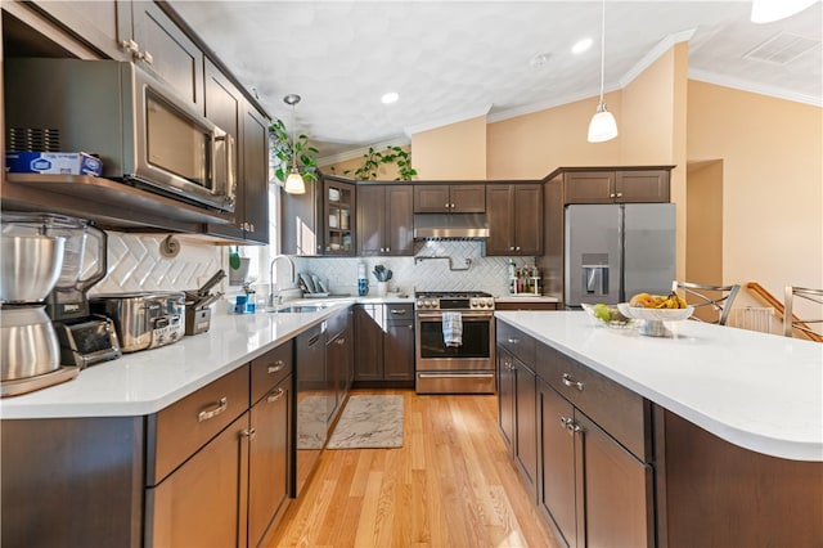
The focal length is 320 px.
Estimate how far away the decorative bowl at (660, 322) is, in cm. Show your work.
Edges: (618, 309), (692, 313)
Real size ≈ 29.5 cm
Apparent size = sqrt((692 - 618)^2 + (313 - 309)^2) = 74 px
Depth = focal length * real size / apparent size = 320 * 29.5 / 74 = 127.6 cm
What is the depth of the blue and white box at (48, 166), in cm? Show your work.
Edges: (6, 160), (103, 165)
Real size ≈ 24.5 cm
Apparent size = sqrt((103 - 6)^2 + (165 - 160)^2) = 97 px
Depth = focal length * real size / apparent size = 320 * 24.5 / 97 = 80.8 cm
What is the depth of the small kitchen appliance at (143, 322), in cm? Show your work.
Edges: (90, 311), (185, 305)
Real size ≈ 34.9 cm
Apparent size = sqrt((185 - 90)^2 + (311 - 305)^2) = 95 px
Depth = focal length * real size / apparent size = 320 * 34.9 / 95 = 117.6 cm
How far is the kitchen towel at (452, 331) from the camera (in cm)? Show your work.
Edges: (451, 311), (453, 347)
Real size ≈ 35.5 cm
Apparent size = sqrt((453 - 451)^2 + (347 - 311)^2) = 36 px
Depth = focal length * real size / apparent size = 320 * 35.5 / 36 = 315.6 cm
